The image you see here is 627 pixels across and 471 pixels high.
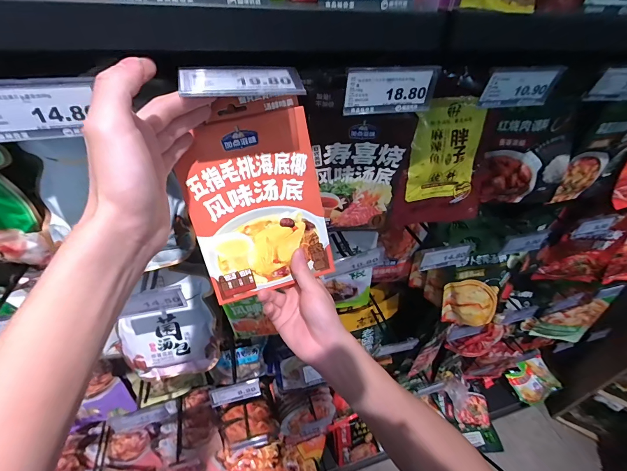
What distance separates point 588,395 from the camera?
1.579 m

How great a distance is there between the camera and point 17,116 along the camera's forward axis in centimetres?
24.8

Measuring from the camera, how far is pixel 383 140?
1.343 ft

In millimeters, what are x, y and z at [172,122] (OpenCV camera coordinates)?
(-114, -91, 253)

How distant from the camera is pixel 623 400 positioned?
145.0cm

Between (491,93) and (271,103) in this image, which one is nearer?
(271,103)

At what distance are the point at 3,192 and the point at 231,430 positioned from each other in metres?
0.919

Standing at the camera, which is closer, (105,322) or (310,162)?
(105,322)

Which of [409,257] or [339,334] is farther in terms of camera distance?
[409,257]

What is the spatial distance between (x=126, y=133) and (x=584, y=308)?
1448 millimetres

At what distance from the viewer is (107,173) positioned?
174mm

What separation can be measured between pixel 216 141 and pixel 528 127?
0.533m

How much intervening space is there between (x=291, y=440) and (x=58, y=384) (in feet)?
3.738

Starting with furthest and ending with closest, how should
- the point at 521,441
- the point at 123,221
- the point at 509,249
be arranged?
the point at 521,441, the point at 509,249, the point at 123,221

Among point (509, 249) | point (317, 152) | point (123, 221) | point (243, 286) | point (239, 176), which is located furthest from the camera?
point (509, 249)

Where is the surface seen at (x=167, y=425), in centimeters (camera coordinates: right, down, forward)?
(-46.0, 59.7, 98.8)

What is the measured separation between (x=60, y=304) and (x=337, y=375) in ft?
0.876

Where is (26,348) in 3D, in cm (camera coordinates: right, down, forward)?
(-14.9, 5.9, 16.4)

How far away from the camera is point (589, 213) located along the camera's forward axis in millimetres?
754

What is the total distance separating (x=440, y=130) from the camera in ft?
1.590

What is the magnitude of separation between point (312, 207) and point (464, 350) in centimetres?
97.5

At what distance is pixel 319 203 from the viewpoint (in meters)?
0.353

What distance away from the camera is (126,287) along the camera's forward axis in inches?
7.93
